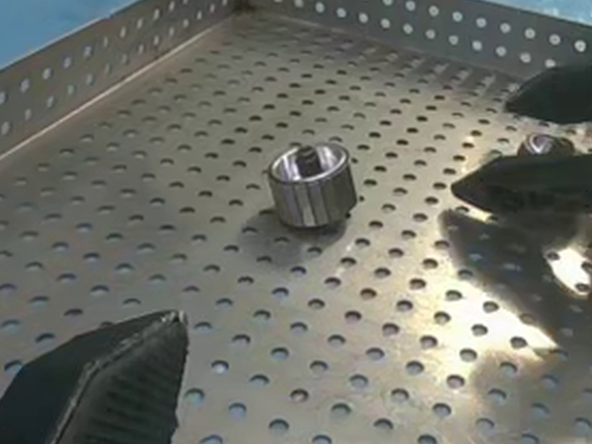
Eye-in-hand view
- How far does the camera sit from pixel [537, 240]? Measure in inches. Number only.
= 13.8
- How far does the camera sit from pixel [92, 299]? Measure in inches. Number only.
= 12.3
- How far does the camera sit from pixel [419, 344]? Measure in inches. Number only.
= 11.6
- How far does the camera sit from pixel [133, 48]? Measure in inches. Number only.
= 18.2
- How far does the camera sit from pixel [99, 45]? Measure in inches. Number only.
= 17.2
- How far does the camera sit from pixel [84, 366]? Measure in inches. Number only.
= 3.3
